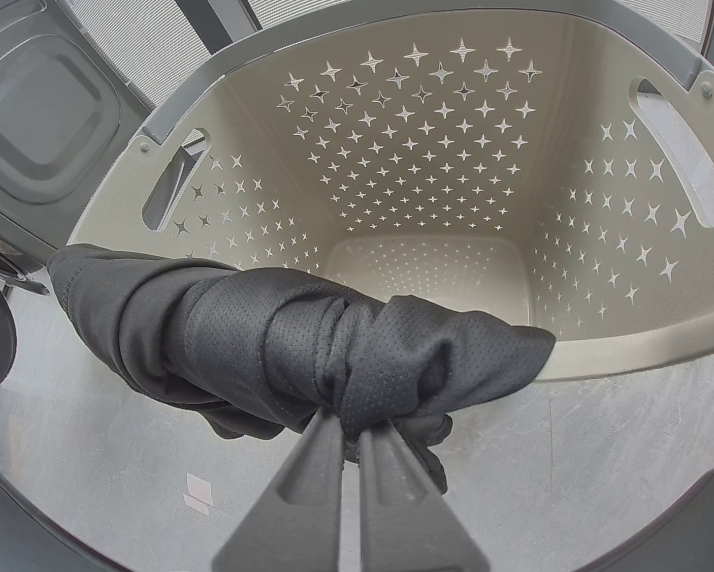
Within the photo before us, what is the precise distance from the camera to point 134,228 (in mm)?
158

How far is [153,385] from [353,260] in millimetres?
384

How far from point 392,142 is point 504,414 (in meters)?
0.372

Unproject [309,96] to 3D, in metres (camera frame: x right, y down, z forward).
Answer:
(-0.048, -0.193, 0.227)

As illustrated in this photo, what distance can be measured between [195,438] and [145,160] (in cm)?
48.5

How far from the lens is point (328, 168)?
0.319 meters

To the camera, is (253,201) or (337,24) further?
(253,201)

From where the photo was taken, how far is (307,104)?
0.774 feet

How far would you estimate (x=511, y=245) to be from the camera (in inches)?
15.02

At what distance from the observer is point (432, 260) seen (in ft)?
1.366

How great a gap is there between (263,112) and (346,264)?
0.917 ft

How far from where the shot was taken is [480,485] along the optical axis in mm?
284

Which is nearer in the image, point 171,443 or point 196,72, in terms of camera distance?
point 196,72

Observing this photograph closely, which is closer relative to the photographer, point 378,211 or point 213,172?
point 213,172

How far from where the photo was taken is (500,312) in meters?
0.365

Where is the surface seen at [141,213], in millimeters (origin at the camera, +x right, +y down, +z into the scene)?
(-168, -54, 163)

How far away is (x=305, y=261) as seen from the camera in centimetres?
39.7
